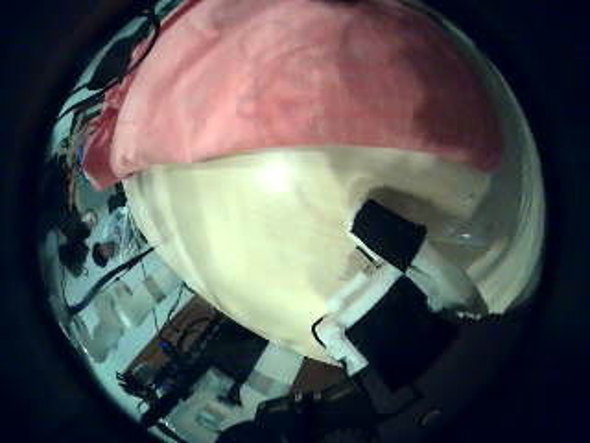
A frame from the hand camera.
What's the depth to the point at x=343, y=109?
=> approximately 3.9 centimetres
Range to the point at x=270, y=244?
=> approximately 8.7 centimetres
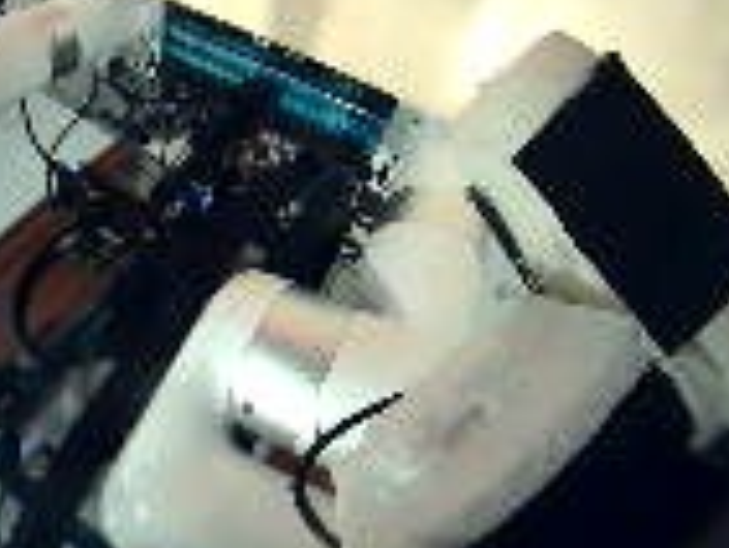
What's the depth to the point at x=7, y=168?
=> approximately 127.1 centimetres
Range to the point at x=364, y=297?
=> approximately 28.3 centimetres
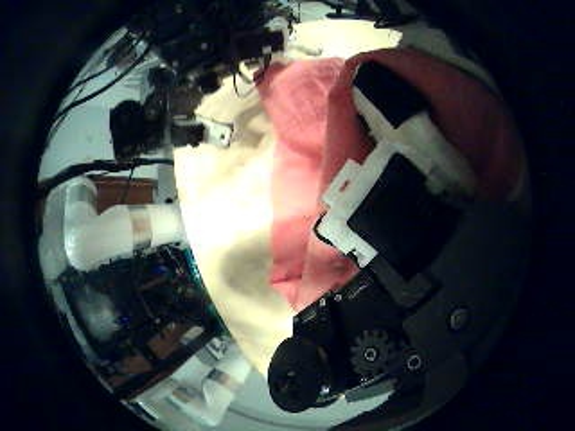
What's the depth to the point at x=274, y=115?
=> approximately 12.7 centimetres
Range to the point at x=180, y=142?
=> approximately 9.8 centimetres
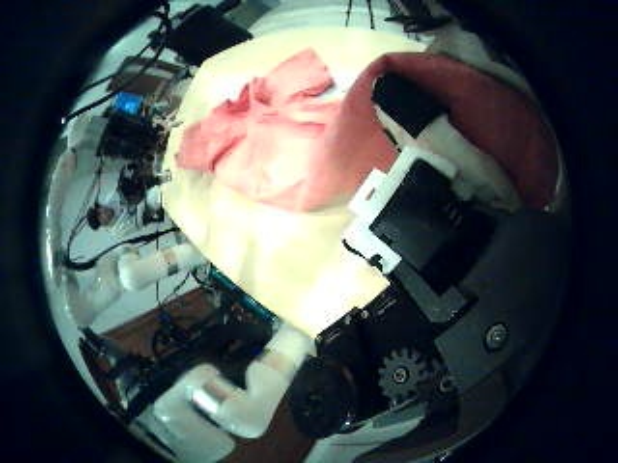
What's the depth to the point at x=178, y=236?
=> approximately 192.8 centimetres
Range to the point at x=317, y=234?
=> approximately 26.1 centimetres
